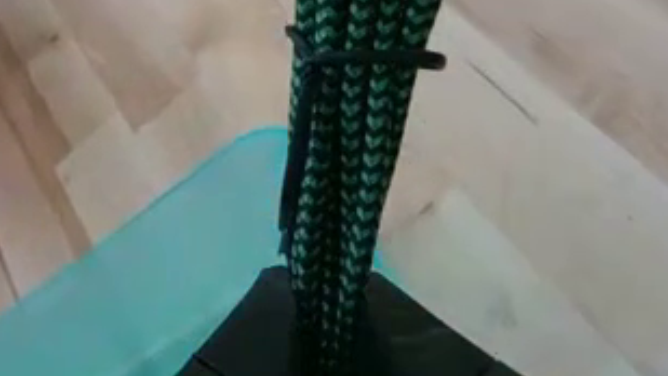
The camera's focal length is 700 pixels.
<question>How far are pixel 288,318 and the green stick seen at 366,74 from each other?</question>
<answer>31 millimeters</answer>
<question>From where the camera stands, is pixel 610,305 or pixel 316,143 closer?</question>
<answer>pixel 316,143</answer>
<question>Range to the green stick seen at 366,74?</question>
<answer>87 millimeters</answer>
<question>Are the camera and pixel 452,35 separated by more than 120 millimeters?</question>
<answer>yes</answer>
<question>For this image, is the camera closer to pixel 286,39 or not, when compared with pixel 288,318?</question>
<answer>no</answer>
